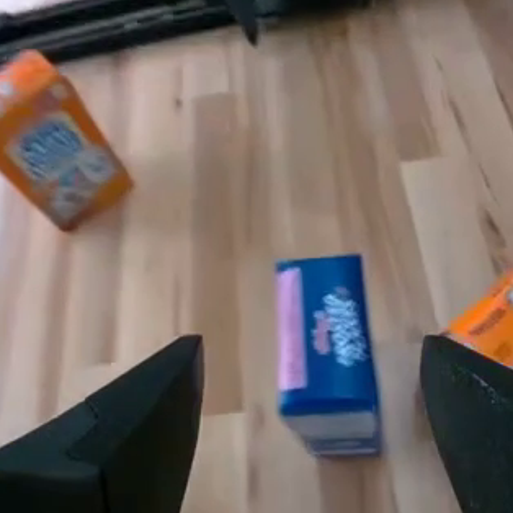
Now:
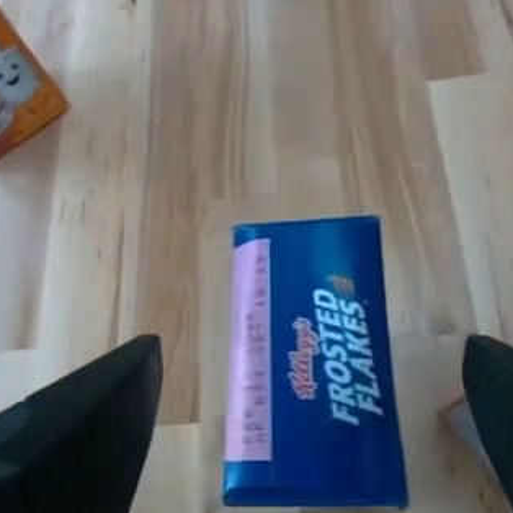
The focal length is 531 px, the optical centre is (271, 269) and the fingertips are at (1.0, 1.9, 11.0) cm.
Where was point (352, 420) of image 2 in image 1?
[348, 363]
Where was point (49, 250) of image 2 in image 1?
[123, 290]
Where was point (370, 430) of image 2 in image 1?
[358, 368]
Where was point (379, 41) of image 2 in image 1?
[364, 133]
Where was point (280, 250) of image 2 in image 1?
[306, 275]
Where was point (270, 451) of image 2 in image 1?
[305, 382]
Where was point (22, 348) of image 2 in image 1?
[107, 362]
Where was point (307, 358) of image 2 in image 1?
[323, 332]
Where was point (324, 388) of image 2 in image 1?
[333, 348]
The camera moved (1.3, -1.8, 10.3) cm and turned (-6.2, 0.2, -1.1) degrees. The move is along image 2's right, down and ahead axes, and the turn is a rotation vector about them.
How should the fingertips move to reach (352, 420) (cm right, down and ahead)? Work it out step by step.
In image 1: (348, 363)
Lens distortion: small
Without the rotation = (348, 363) rotated by (6.2, -0.2, 1.1) degrees = (344, 306)
Disparity in y = 306 − 420 = -114 px
Pixels from centre = 306 − 269 = 37 px
Depth = (focal length × move down − pixels from centre × move ahead) ÷ disparity = (531 × (-1.8) − 37 × 10.3) ÷ (-114) = (-955.8 − 381.1) ÷ (-114) = -1336.9 ÷ (-114) = 11.7 cm
Right of the camera = (x − centre x) × depth ÷ focal length = (352 − 271) × 11.7 ÷ 531 = 1.8 cm
Down from the camera = (y − centre y) × depth ÷ focal length = (420 − 269) × 11.7 ÷ 531 = 3.3 cm
Offset = (right, down, depth) − fingertips = (1.8, 3.3, 11.7) − (1.0, 1.9, 11.0) = (0.8, 1.4, 0.7) cm
Between the fingers? maybe
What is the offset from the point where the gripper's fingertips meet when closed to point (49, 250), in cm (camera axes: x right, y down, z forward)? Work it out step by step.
In image 1: (123, 290)
Lens distortion: small
Without the rotation = (123, 290) rotated by (6.2, -0.2, 1.1) degrees = (121, 230)
Disparity in x = 121 − 49 = 72 px
Pixels from centre = 121 − 271 = -150 px
Depth = (focal length × move right − pixels from centre × move ahead) ÷ disparity = (531 × 1.3 − (-150) × 10.3) ÷ 72 = (690.3 − (-1545)) ÷ 72 = 2235.3 ÷ 72 = 31.0 cm
Right of the camera = (x − centre x) × depth ÷ focal length = (49 − 271) × 31.0 ÷ 531 = -13.0 cm
Down from the camera = (y − centre y) × depth ÷ focal length = (250 − 269) × 31.0 ÷ 531 = -1.1 cm
Offset = (right, down, depth) − fingertips = (-13.0, -1.1, 31.0) − (1.0, 1.9, 11.0) = (-14.0, -3.0, 20.0) cm
Between the fingers? no
